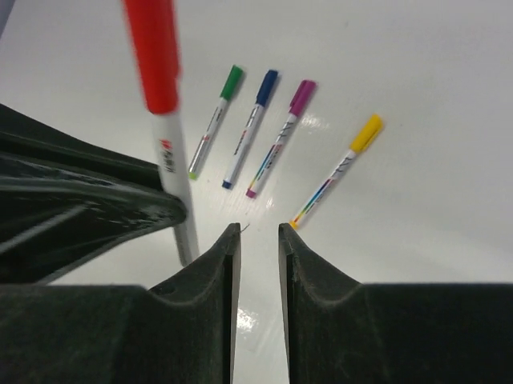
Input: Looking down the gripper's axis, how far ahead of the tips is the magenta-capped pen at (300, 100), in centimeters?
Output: About 20.5 centimeters.
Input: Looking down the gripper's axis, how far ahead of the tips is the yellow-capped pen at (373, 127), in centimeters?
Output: About 16.3 centimeters.
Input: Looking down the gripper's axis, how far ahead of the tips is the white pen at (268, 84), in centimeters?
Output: About 23.2 centimeters.
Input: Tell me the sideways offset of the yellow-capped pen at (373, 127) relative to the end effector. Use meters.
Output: That's 0.110 meters to the right.
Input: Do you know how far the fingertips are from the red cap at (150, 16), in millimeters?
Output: 99 millimeters.
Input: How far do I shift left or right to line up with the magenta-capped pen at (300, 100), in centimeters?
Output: For the magenta-capped pen at (300, 100): 4.2 centimeters to the right.
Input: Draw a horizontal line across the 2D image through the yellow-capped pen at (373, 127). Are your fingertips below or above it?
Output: The fingertips appear below the yellow-capped pen at (373, 127) in the 2D image.
